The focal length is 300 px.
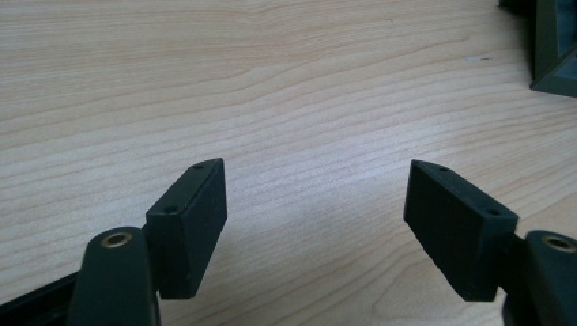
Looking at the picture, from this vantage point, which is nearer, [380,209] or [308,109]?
[380,209]

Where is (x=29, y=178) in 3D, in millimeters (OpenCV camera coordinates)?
(-105, 6, 119)

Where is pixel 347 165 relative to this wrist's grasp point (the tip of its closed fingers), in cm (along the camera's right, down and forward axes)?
(1.9, -0.7, 2.9)

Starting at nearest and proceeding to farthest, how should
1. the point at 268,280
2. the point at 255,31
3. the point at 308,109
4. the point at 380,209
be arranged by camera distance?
the point at 268,280 → the point at 380,209 → the point at 308,109 → the point at 255,31

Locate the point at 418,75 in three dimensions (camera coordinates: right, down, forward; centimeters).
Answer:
(7.9, -5.4, 18.0)

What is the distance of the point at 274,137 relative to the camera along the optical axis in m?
0.144

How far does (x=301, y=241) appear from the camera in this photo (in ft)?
0.398

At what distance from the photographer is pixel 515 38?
0.213m

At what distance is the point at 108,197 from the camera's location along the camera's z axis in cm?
11.9

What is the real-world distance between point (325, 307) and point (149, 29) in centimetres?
17.2

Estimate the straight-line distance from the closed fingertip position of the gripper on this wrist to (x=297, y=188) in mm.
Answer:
21

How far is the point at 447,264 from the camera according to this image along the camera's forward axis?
7.8cm

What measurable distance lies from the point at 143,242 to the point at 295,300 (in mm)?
67

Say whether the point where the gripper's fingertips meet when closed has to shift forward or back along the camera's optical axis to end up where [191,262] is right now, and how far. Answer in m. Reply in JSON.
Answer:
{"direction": "back", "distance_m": 0.043}

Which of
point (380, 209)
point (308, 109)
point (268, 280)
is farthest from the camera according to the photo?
point (308, 109)

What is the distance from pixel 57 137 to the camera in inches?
5.06

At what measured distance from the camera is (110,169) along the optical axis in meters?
0.125

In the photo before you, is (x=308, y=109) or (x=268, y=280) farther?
(x=308, y=109)

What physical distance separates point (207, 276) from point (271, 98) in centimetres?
9.2

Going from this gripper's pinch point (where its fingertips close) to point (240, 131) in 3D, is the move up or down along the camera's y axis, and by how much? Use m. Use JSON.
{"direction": "up", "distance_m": 0.023}

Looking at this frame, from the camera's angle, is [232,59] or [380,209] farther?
[232,59]

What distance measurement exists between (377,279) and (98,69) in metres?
0.166

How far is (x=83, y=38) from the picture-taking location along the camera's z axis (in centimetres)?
15.9

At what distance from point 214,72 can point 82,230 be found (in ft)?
0.317

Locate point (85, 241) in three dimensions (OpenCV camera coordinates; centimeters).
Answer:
(-7.7, 2.9, 11.1)

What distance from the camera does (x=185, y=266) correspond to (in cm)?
6.9

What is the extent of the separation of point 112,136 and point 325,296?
0.377ft
